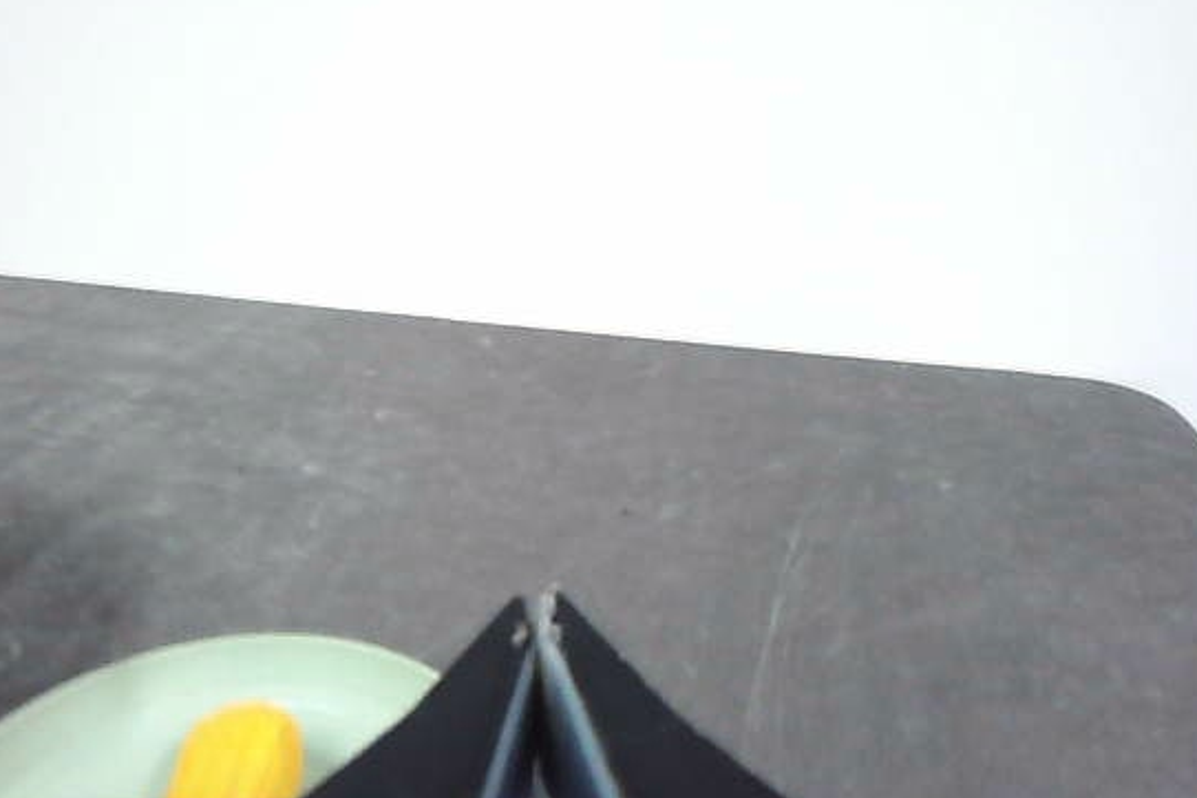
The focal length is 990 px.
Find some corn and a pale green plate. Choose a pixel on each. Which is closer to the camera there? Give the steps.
Corn: pixel (244, 757), depth ≈ 32.6 cm
Pale green plate: pixel (91, 746), depth ≈ 36.7 cm
Compare the depths: 32.6 < 36.7
Closer to the camera: corn
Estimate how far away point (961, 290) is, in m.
0.75
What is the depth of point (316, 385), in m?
0.69
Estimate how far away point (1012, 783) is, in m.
0.38
